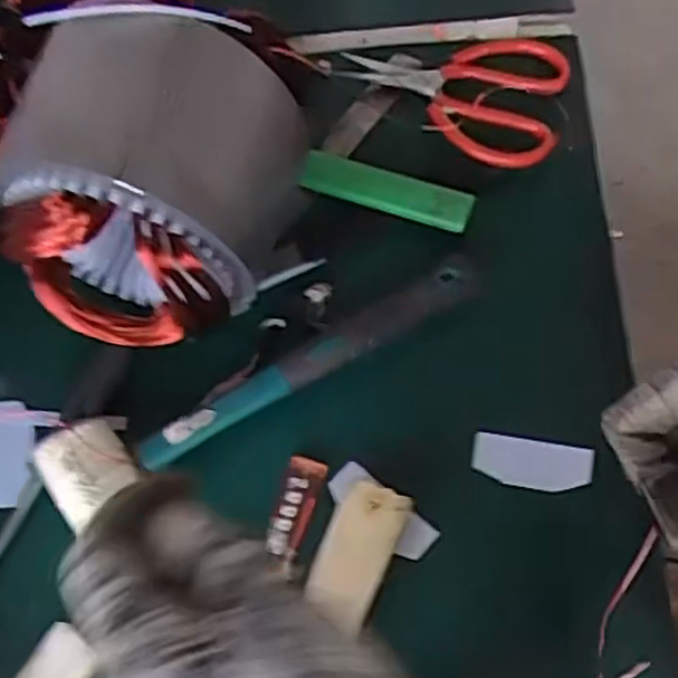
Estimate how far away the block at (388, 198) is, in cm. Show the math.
Endpoints: (304, 168), (471, 217)
True span ≈ 11.4 cm
Apparent span = √((471 - 304)² + (217 - 168)²) = 174 px
Focal length ≈ 830 px
Distance from the camera = focal length · true span / apparent span = 830 · 11.4 / 174 = 54.4 cm
